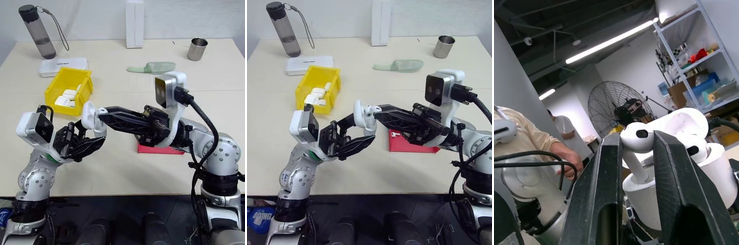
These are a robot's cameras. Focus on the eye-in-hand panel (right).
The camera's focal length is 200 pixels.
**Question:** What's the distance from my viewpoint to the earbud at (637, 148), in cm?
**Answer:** about 9.8 cm

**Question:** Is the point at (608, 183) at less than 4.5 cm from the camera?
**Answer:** no

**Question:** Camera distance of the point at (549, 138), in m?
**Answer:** about 0.996 m

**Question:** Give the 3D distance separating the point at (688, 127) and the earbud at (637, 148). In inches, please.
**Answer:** about 2.1 in

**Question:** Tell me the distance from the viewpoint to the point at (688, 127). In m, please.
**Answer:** about 0.133 m

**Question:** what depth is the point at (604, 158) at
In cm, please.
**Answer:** about 7.1 cm

